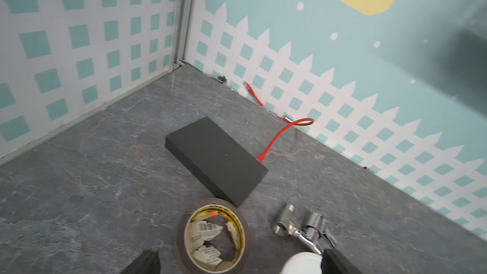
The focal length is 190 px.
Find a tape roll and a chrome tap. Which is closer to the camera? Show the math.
Tape roll: at (211, 273), depth ~ 21.4 cm
Chrome tap: at (312, 234), depth ~ 29.5 cm
Compare the depths: 21.4 < 29.5
Closer: tape roll
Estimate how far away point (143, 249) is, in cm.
22.1
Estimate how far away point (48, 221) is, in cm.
20.5
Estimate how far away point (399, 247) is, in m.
0.383
